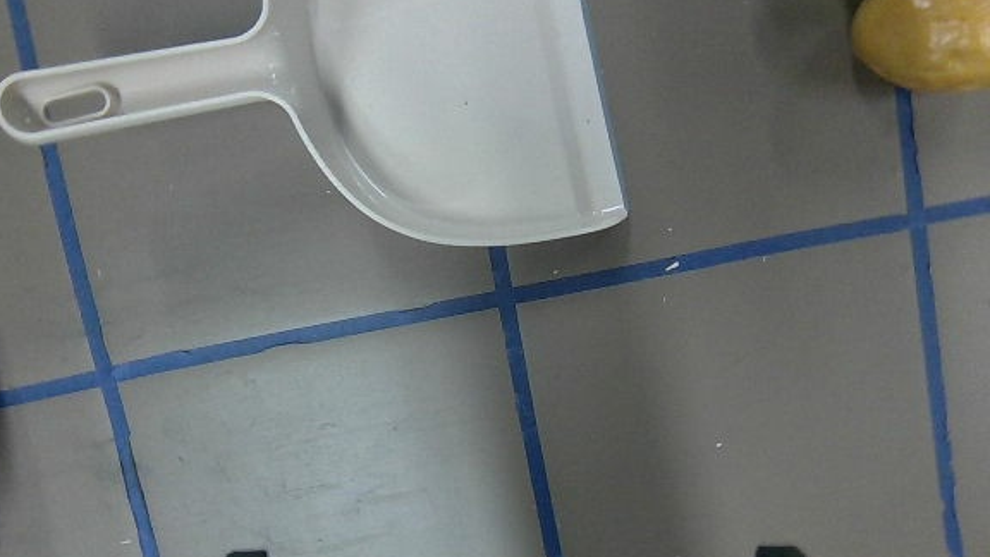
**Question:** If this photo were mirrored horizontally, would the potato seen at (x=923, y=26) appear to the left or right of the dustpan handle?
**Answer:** left

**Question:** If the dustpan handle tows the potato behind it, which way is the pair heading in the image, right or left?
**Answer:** left

